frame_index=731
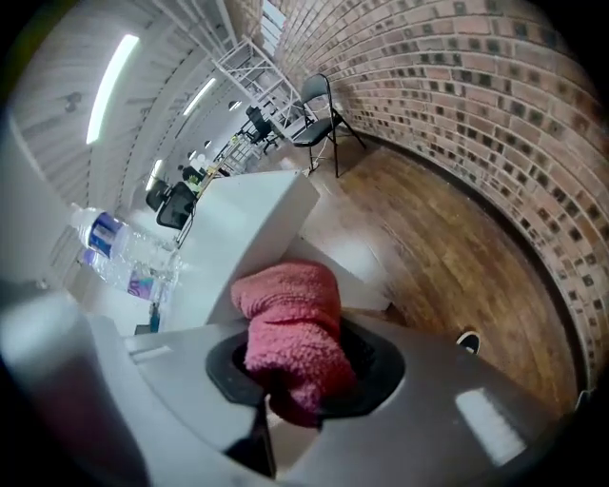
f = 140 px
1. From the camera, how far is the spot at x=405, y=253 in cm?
It's 66.7 cm away.
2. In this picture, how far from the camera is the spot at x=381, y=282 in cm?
I'd estimate 68.1 cm.
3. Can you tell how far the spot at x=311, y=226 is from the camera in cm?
Estimated at 115.7 cm.
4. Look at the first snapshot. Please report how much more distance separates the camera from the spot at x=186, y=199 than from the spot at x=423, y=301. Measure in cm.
by 77.9 cm
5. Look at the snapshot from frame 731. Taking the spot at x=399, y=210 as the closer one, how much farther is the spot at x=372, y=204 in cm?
Depth difference is 13.1 cm.
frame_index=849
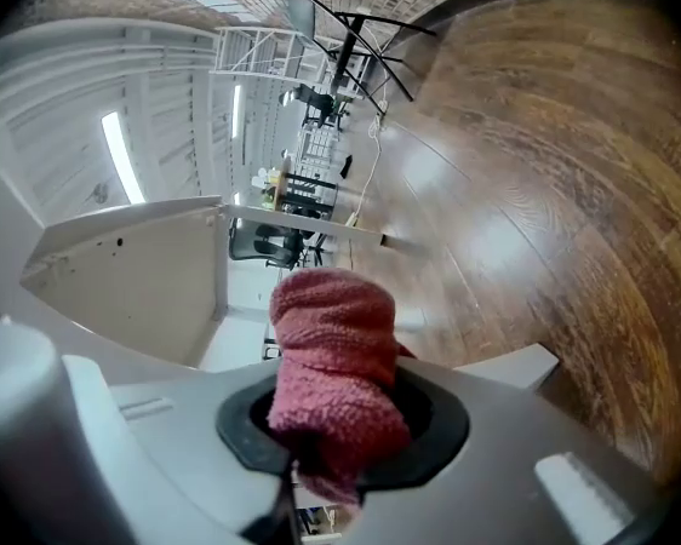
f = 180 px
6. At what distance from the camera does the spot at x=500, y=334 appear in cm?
The depth is 27.5 cm.
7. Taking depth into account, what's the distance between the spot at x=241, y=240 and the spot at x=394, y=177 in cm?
Close to 151.2 cm.
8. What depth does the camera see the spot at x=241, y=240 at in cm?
166.1 cm, roughly.
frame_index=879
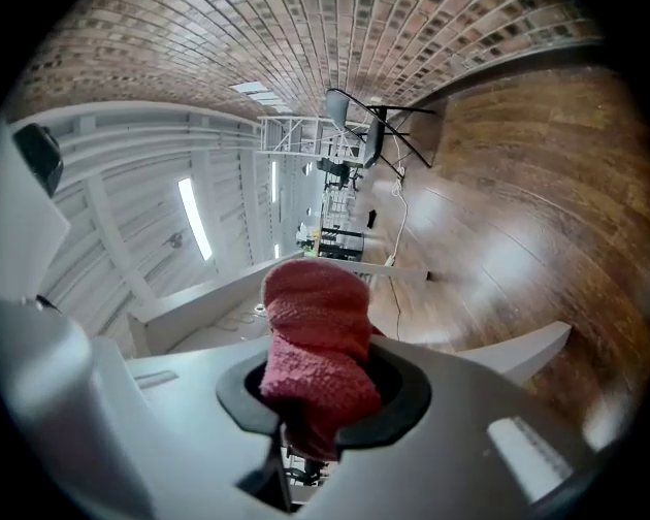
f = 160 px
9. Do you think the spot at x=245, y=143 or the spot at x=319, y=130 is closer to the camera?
I'd say the spot at x=319, y=130.
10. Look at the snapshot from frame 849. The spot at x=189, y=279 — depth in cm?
I'd estimate 56.3 cm.
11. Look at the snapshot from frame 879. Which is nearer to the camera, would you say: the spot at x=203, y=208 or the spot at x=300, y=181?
That would be the spot at x=203, y=208.
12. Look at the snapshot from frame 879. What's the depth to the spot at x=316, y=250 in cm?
Approximately 234.8 cm.
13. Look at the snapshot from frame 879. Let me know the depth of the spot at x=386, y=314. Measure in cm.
That's 127.7 cm.
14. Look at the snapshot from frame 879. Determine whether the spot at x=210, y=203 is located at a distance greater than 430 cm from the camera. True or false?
False
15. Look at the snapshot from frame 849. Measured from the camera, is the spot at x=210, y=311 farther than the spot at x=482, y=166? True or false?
True
